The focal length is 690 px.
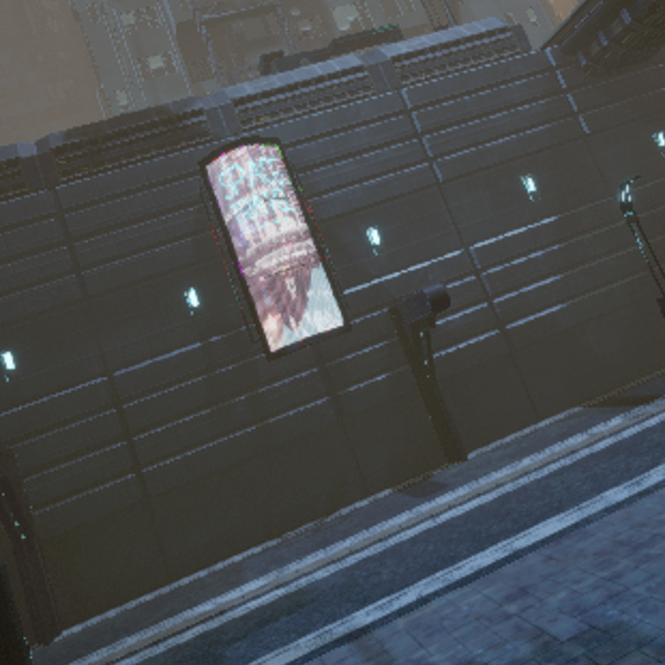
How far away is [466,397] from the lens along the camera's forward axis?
2234 centimetres

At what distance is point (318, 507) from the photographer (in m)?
21.1

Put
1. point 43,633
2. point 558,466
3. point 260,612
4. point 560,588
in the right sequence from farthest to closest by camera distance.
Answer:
point 43,633 > point 558,466 > point 260,612 > point 560,588

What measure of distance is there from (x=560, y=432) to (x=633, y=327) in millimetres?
6142

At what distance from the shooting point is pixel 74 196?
2041 cm

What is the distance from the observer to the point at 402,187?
73.9 feet

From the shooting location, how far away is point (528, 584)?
10738mm

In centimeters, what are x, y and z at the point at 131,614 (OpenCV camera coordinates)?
(-502, 677, 1822)

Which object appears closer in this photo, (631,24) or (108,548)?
(108,548)

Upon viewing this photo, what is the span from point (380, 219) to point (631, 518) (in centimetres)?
1306

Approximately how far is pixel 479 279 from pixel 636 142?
8.31 metres

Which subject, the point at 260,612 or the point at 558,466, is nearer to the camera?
the point at 260,612

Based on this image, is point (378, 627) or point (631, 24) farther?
point (631, 24)

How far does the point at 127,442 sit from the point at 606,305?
15.9 metres

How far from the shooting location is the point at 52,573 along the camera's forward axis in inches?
768

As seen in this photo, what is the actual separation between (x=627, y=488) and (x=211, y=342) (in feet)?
39.3

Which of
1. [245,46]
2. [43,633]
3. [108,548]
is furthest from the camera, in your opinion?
[245,46]

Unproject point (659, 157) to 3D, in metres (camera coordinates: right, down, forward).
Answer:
(11.97, -6.56, 24.87)

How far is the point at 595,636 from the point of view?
862 centimetres

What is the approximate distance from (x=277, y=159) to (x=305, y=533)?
1123 cm

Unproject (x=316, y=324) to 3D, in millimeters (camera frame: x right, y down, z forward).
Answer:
(-530, -399, 21442)

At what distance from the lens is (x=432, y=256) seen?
22.8 metres

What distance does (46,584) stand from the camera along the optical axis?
62.3 ft
